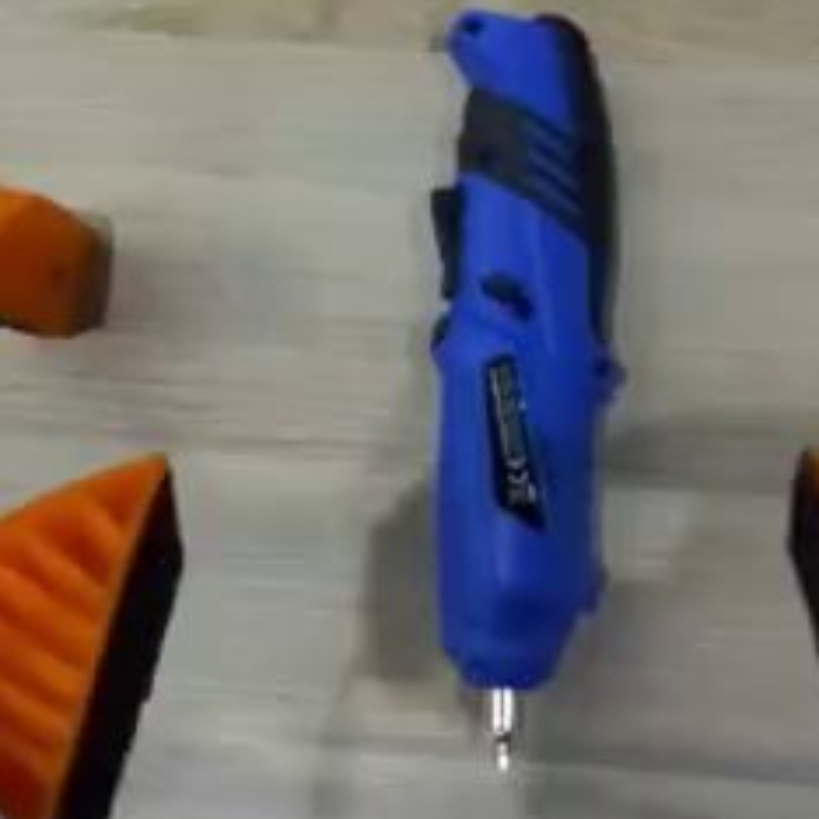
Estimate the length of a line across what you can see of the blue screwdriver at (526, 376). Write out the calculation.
Real size ≈ 19.8 cm
Edges: (520, 18), (532, 686)
Size in pixels = √((532 − 520)² + (686 − 18)²) = 668 px
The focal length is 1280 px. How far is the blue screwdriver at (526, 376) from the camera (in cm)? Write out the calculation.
Distance = focal length × real size ÷ size in pixels = 1280 × 19.8 ÷ 668 = 37.9 cm
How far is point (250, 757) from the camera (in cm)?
40.8
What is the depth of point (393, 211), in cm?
41.8
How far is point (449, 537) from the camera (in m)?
0.37
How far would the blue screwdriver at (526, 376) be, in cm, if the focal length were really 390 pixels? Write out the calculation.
Distance = focal length × real size ÷ size in pixels = 390 × 19.8 ÷ 668 = 11.6 cm
